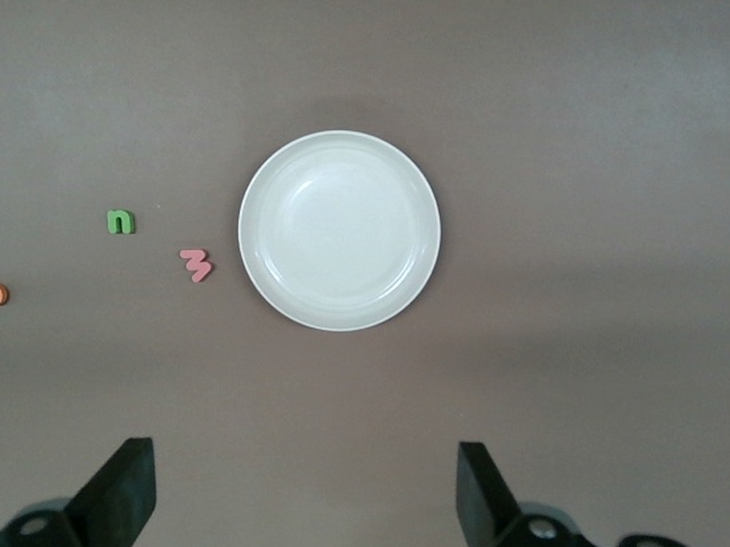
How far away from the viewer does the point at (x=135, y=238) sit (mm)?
526 mm

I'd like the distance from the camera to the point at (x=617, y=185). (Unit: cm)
52.5 cm

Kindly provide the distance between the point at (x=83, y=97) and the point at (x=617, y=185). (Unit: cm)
54.3 cm

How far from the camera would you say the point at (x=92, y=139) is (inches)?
19.9 in

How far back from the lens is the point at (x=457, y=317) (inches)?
21.6 in

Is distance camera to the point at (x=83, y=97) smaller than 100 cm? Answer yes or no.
Yes

